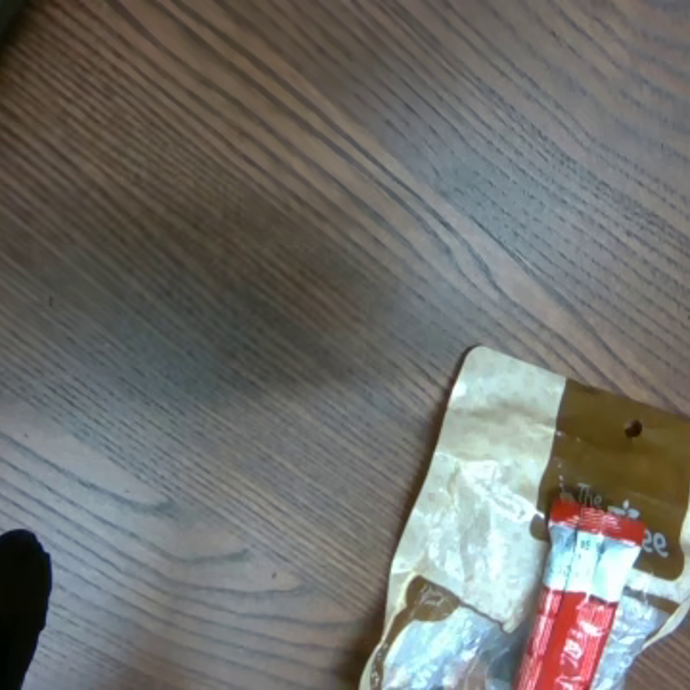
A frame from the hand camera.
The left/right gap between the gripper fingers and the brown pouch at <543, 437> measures 71 millimetres to the right.
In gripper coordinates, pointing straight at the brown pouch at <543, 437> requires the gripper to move down.
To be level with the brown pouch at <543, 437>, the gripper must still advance 138 millimetres.
